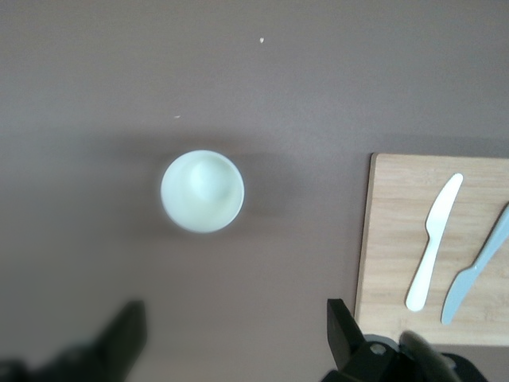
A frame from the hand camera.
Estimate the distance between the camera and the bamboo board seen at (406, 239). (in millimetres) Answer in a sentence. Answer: That's 364 millimeters.
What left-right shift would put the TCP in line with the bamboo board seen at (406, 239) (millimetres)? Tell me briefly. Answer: About 190 millimeters to the right.
